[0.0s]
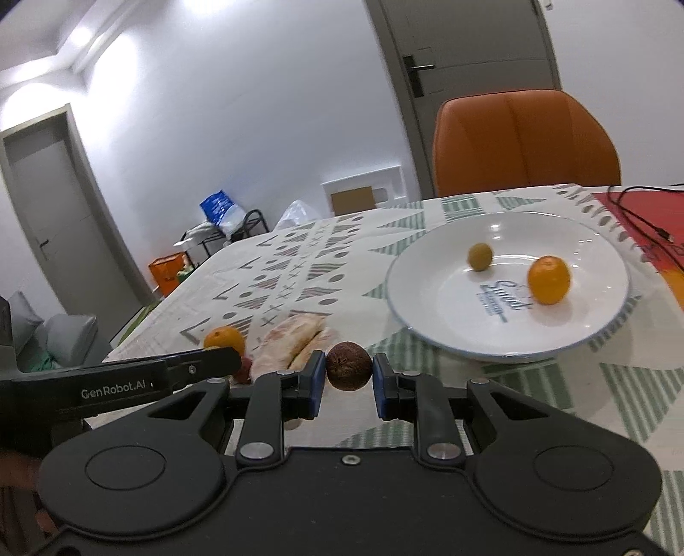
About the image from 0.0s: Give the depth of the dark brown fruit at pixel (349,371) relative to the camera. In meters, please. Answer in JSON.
{"result_m": 0.12}
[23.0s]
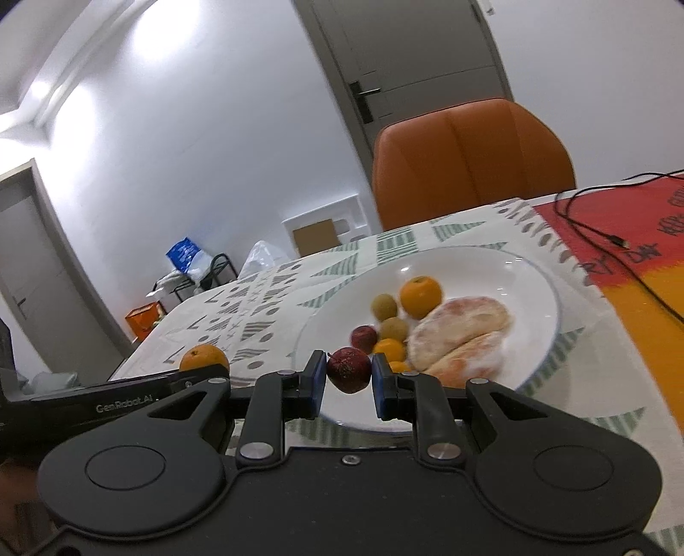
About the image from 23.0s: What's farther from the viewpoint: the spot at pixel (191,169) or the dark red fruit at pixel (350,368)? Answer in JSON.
{"result": "spot at pixel (191,169)"}
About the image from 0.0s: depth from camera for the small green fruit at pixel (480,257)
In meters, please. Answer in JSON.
{"result_m": 0.28}
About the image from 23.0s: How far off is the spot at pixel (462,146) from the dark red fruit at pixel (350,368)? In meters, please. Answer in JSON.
{"result_m": 0.69}
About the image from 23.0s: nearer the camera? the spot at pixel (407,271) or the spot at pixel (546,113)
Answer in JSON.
{"result": "spot at pixel (407,271)"}
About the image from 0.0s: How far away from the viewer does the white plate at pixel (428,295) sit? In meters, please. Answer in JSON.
{"result_m": 0.28}
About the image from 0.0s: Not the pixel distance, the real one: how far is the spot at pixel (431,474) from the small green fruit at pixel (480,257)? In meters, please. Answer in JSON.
{"result_m": 0.26}
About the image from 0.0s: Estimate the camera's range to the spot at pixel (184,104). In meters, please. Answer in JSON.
{"result_m": 1.62}
